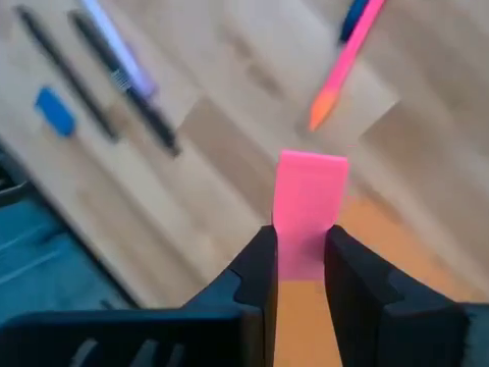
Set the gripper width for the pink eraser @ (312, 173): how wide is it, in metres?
about 0.02 metres
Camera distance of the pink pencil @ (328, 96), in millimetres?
about 208 millimetres
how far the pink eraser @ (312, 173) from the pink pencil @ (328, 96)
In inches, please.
about 5 inches
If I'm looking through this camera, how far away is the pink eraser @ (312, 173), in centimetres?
about 10 centimetres
